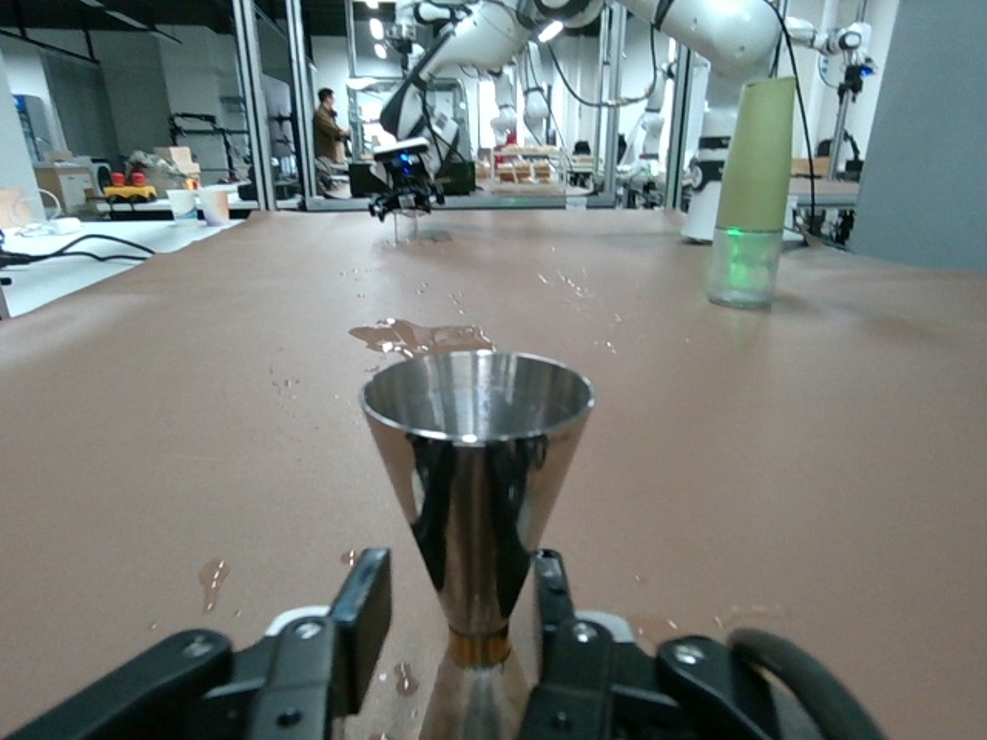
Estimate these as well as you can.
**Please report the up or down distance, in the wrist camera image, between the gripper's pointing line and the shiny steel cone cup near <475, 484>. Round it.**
up by 4 cm

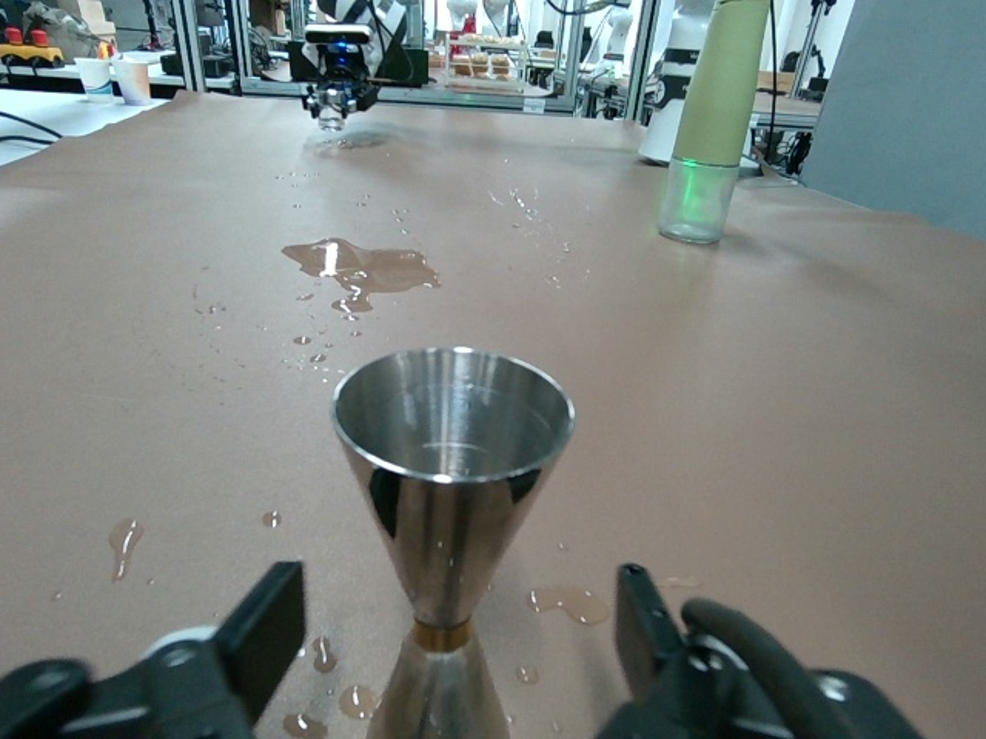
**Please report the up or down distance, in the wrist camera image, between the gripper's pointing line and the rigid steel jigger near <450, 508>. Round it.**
up by 4 cm

